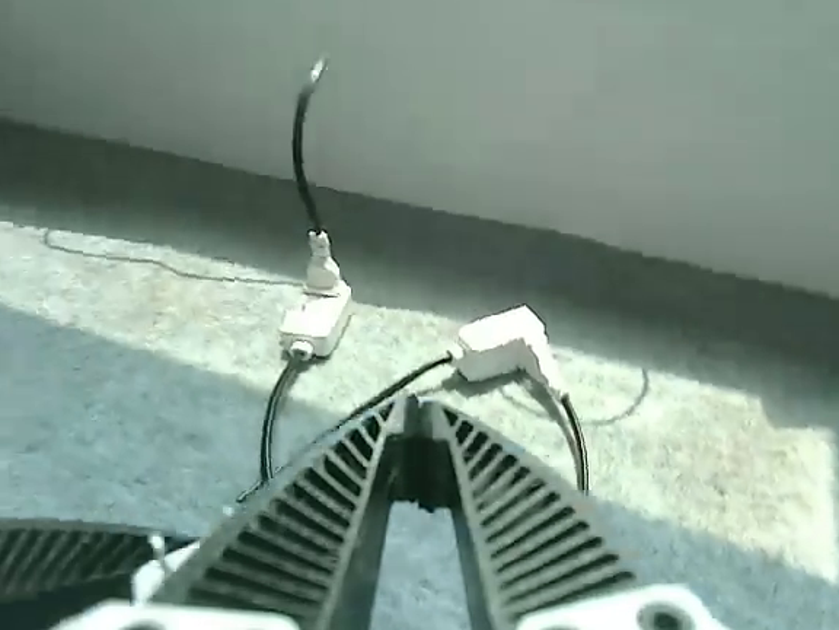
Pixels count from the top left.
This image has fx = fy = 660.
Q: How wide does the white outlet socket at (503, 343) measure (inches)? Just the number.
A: 1.3
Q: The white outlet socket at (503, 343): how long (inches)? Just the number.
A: 2.1
